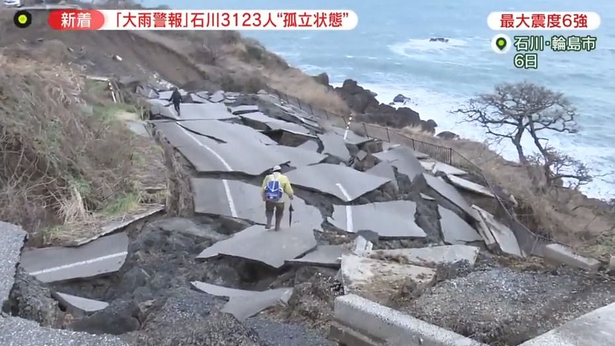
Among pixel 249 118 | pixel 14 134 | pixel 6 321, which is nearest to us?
pixel 6 321

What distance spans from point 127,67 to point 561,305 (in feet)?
78.0

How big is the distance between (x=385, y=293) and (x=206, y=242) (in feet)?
12.8

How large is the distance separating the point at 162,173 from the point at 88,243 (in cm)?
215

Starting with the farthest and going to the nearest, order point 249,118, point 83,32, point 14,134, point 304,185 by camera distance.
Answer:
point 83,32, point 249,118, point 304,185, point 14,134

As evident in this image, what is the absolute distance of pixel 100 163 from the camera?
8.25 m

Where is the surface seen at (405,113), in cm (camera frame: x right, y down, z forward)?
(459, -280, 2862)

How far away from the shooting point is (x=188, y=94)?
18384 millimetres

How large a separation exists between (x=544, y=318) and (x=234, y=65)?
3015cm

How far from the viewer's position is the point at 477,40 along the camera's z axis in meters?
49.0

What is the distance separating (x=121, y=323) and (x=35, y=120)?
5204mm

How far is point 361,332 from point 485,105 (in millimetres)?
24658

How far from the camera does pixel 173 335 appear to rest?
2.78m

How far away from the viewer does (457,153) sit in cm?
1627

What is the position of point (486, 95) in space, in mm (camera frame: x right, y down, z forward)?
(7708, -3326, 26153)

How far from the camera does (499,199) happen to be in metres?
12.5

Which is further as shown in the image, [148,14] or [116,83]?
[116,83]

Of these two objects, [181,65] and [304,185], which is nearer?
[304,185]

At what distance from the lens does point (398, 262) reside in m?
4.85

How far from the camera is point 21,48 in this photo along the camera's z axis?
55.0 feet

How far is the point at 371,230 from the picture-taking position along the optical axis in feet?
29.2

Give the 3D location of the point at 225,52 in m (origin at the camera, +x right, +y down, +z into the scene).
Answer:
(-4.61, -6.79, 34.08)

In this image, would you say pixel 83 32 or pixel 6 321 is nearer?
pixel 6 321
